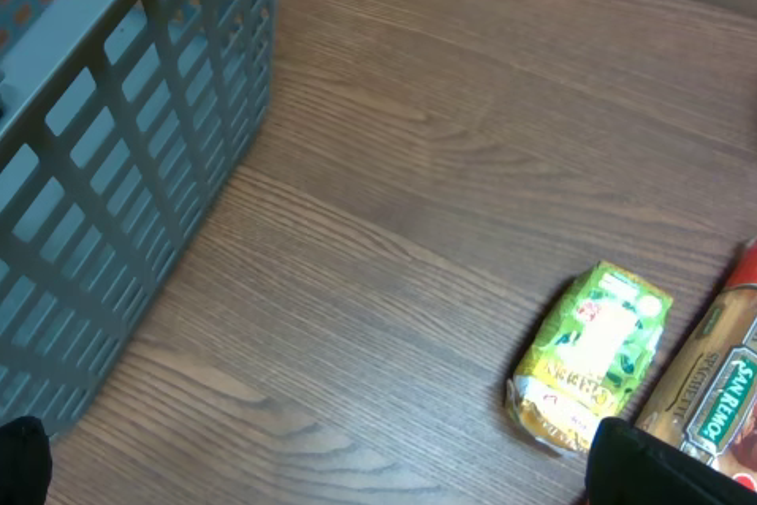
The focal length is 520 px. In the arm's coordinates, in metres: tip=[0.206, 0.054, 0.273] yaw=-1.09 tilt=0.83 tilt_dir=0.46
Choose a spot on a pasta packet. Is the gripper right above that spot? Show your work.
Pasta packet: at (577, 380)
Where the gripper would land: (296, 462)
Gap right in the image ≈ 0.187 m
Gap up in the image ≈ 0.052 m
Image right, in the arm's axes = (cos(yaw), sin(yaw)) = (cos(-1.09), sin(-1.09)) = (0.462, -0.887)
Image up, in the arm's axes = (-sin(yaw), cos(yaw)) = (0.887, 0.462)
Move = gap right × image right + gap up × image up = 0.187 × (0.462, -0.887) + 0.052 × (0.887, 0.462) = (0.133, -0.142) m
Goal = tip + move = (0.206, 0.054) + (0.133, -0.142) = (0.339, -0.088) m
Length of the move = √(0.133² + (-0.142)²) = 0.195 m
Lined up (within 0.02 m)? 0.195 ≥ 0.02, so no
